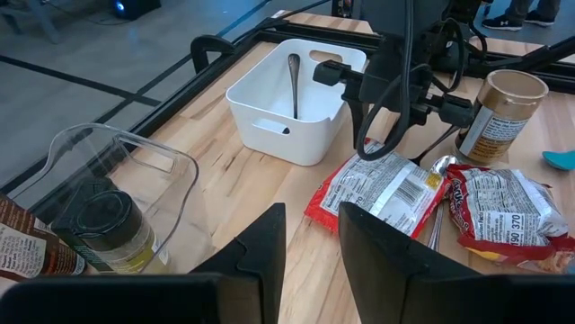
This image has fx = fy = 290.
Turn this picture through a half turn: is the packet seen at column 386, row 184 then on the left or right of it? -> left
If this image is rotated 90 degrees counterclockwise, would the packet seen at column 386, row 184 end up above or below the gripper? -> above
